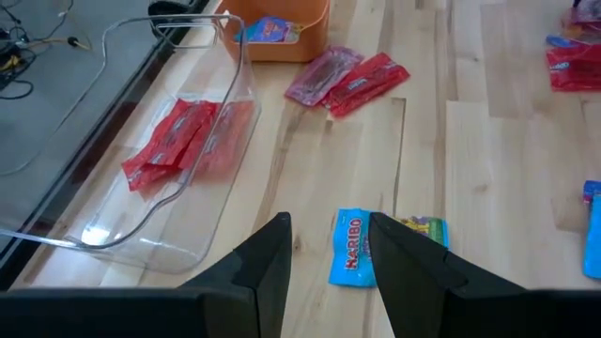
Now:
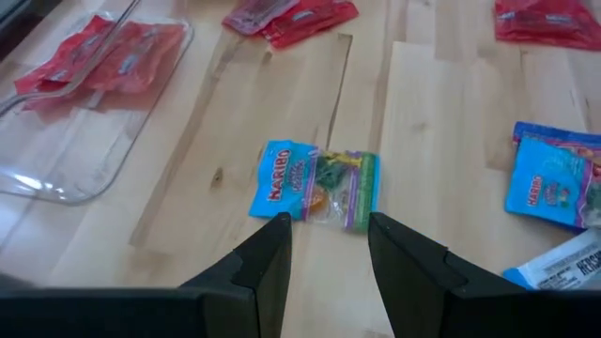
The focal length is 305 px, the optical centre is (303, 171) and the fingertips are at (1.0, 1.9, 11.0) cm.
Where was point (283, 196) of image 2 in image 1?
[359, 265]
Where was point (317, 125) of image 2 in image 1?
[382, 191]
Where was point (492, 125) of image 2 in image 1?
[558, 183]
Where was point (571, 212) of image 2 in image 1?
out of view
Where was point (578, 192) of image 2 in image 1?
out of view
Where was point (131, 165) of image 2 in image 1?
[221, 237]
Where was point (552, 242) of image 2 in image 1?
out of view
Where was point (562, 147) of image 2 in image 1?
out of view
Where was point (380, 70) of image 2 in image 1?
[437, 132]
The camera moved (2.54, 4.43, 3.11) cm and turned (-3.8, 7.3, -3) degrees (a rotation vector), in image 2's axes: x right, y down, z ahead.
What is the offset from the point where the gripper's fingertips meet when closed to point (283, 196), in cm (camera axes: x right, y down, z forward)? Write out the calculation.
Same point in image 1: (359, 265)
Lens distortion: small
Corrected for the turn = (359, 265) rotated by (3.8, -7.3, 3) degrees = (315, 244)
Disparity in y = 244 - 196 = 48 px
Pixels from centre = 244 - 171 = 73 px
Depth = (focal length * move down - pixels from centre * move ahead) / disparity = (305 * 4.43 - 73 * 3.11) / 48 = (1351.15 - 227.03) / 48 = 1124.12 / 48 = 23.4 cm
Right of the camera = (x - centre x) * depth / focal length = (283 - 303) * 23.4 / 305 = -1.5 cm
Down from the camera = (y - centre y) * depth / focal length = (196 - 171) * 23.4 / 305 = 1.9 cm
Offset = (right, down, depth) - fingertips = (-1.5, 1.9, 23.4) - (1.0, 1.9, 11.0) = (-2.5, 0.0, 12.4) cm
Between the fingers? no
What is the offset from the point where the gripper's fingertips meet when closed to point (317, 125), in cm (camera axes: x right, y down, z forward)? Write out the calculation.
Same point in image 1: (382, 191)
Lens distortion: small
Corrected for the turn = (382, 191) rotated by (3.8, -7.3, 3) degrees = (341, 173)
Disparity in y = 173 - 125 = 48 px
Pixels from centre = 173 - 171 = 2 px
Depth = (focal length * move down - pixels from centre * move ahead) / disparity = (305 * 4.43 - 2 * 3.11) / 48 = (1351.15 - 6.22) / 48 = 1344.93 / 48 = 28.0 cm
Right of the camera = (x - centre x) * depth / focal length = (317 - 303) * 28.0 / 305 = 1.3 cm
Down from the camera = (y - centre y) * depth / focal length = (125 - 171) * 28.0 / 305 = -4.2 cm
Offset = (right, down, depth) - fingertips = (1.3, -4.2, 28.0) - (1.0, 1.9, 11.0) = (0.3, -6.1, 17.0) cm
Between the fingers? no
